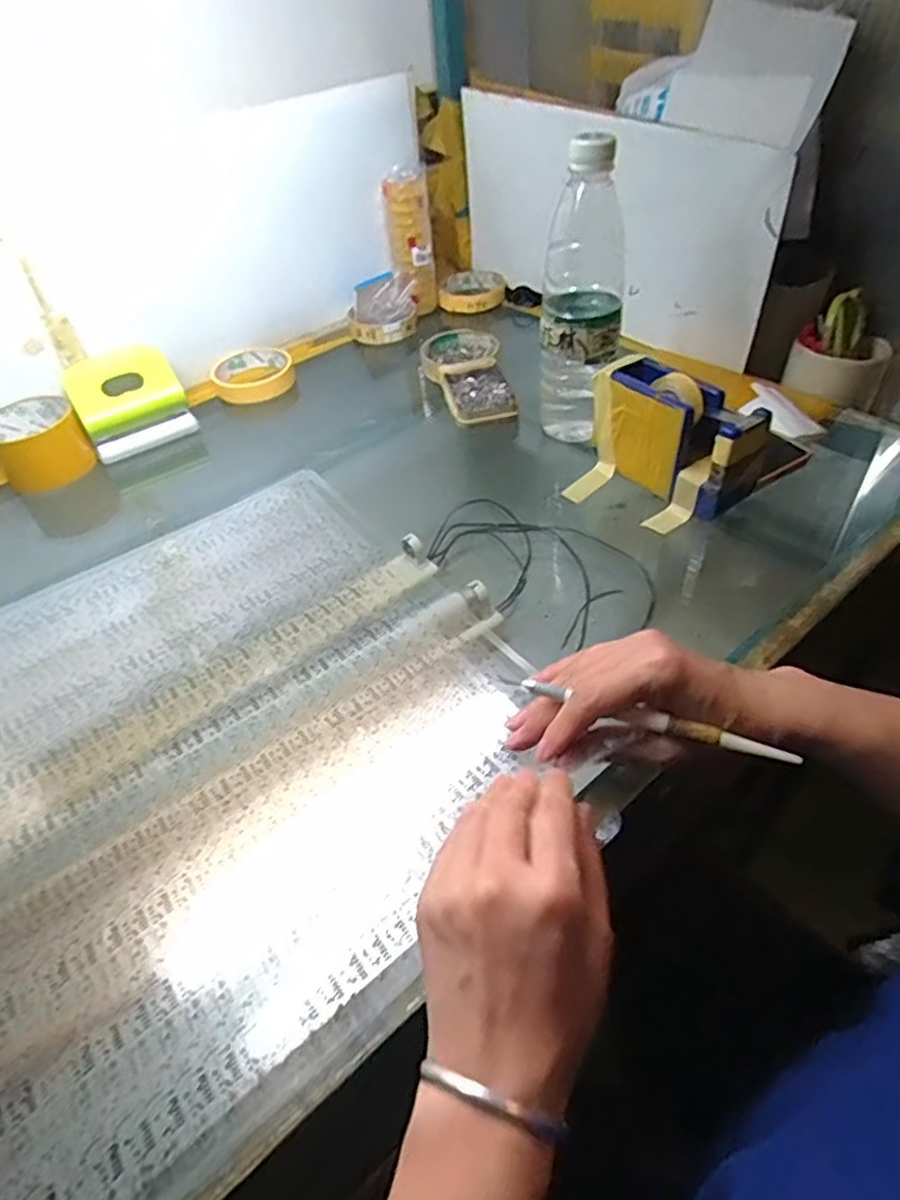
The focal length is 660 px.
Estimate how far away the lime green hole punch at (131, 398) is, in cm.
65.8
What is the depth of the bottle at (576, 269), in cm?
53.8
